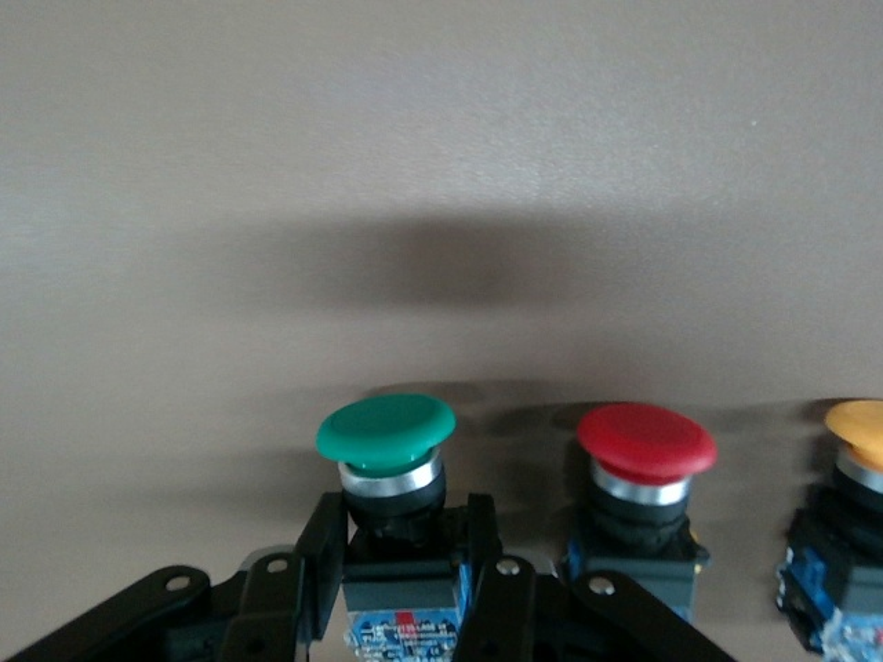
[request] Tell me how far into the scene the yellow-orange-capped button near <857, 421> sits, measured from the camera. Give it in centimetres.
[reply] Approx. 15.7 centimetres.
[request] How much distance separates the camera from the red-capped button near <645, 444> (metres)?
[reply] Approx. 0.153 metres.
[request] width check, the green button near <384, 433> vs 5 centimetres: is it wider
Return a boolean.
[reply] False
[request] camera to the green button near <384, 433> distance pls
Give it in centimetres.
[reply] Approx. 14.4 centimetres.
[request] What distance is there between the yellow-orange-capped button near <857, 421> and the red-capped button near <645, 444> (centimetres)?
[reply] Approx. 6.5 centimetres.
